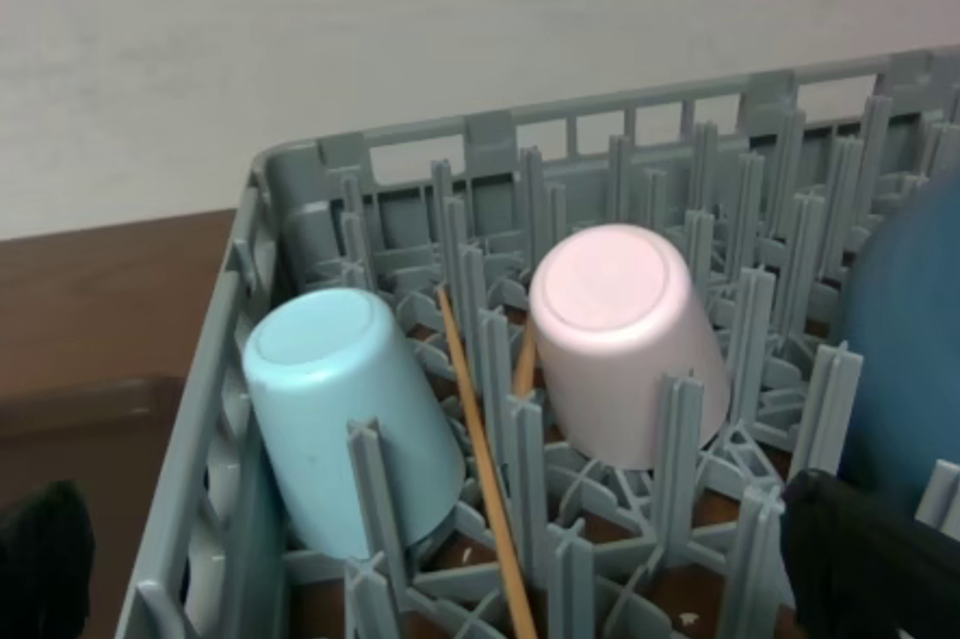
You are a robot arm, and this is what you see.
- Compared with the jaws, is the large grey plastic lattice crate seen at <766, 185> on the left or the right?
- Right
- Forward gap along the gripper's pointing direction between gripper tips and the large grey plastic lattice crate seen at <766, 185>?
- 37.5 cm
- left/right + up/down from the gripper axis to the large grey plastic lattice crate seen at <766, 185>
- Right 22.5 cm and down 6.4 cm
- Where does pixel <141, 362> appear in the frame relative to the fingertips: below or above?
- Above
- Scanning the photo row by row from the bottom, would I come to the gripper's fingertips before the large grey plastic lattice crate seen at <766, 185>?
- Yes
